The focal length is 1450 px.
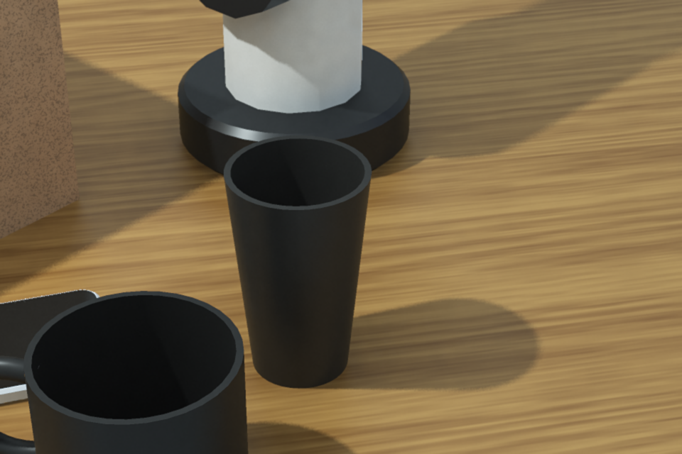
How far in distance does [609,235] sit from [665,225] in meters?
0.033

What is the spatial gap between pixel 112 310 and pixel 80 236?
184 mm

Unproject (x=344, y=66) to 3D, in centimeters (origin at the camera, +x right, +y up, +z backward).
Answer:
(0.2, 9.2, -82.8)

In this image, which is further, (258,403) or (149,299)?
(258,403)

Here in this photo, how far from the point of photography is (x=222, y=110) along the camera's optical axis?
832mm

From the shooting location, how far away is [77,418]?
0.539 meters

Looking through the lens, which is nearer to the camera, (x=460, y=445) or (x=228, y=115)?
(x=460, y=445)

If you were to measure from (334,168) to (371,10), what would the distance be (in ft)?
1.299

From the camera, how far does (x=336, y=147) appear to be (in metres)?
0.658

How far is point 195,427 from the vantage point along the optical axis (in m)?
0.549

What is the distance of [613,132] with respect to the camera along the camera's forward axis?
2.901 feet

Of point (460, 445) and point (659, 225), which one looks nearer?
point (460, 445)

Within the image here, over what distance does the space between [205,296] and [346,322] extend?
10.2 cm

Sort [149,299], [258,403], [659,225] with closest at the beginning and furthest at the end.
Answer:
[149,299] → [258,403] → [659,225]

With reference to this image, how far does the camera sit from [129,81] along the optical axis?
93.9cm

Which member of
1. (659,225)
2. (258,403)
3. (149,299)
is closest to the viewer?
(149,299)

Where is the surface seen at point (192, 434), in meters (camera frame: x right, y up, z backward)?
(-0.057, -0.079, -0.549)

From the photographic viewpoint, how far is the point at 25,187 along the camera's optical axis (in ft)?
2.562

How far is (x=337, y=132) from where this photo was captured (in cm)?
81.3

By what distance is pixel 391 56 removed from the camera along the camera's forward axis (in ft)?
3.192

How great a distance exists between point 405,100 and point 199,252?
6.46 inches

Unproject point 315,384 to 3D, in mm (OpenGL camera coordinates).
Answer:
(-12, -73, -674)

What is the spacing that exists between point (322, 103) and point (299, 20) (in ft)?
0.180
